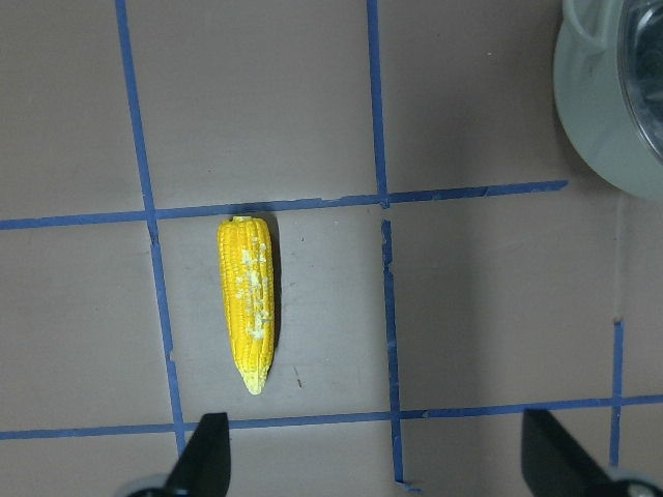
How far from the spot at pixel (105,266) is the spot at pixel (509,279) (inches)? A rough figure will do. 16
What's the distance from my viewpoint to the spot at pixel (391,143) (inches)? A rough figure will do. 19
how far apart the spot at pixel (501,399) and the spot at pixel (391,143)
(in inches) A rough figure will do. 12
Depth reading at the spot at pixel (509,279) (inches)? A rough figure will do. 19
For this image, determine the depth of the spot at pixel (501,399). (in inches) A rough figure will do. 20
